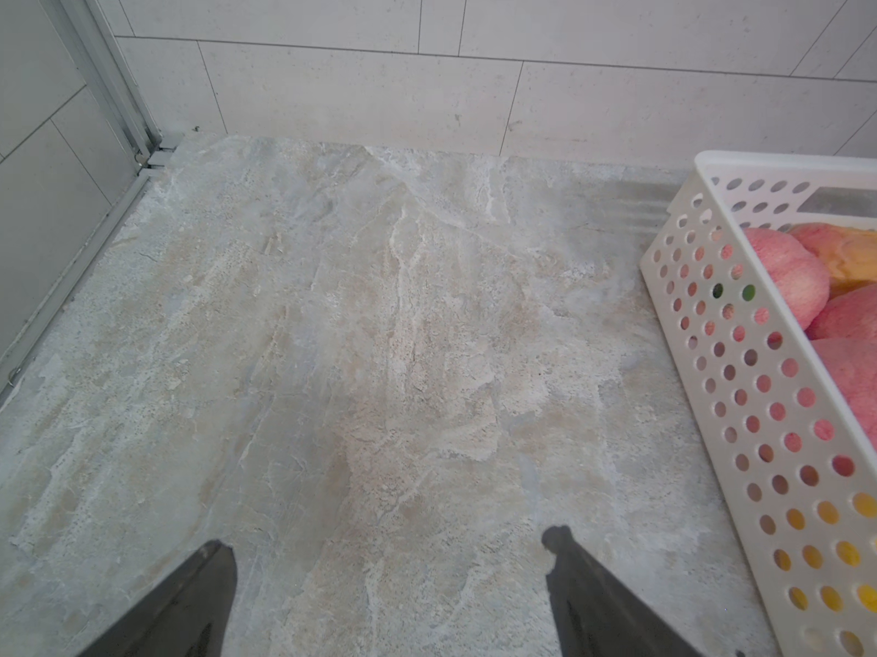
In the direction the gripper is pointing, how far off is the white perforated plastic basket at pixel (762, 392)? Around 9.9 centimetres to go.
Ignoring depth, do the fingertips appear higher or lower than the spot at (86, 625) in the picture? The fingertips are higher in the picture.
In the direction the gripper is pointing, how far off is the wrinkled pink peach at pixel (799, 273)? Around 14.0 centimetres to go.
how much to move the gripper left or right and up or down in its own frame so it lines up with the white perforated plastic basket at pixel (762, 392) The gripper should go 19.3 centimetres to the right and 2.3 centimetres down.
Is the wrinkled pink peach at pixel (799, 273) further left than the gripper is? No.
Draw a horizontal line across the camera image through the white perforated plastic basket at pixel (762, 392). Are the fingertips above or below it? The fingertips appear below the white perforated plastic basket at pixel (762, 392) in the camera image.
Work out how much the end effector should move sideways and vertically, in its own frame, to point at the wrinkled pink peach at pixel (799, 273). To line the gripper up with the wrinkled pink peach at pixel (799, 273) in its own frame, it should move 22.9 centimetres to the right and 2.5 centimetres up.
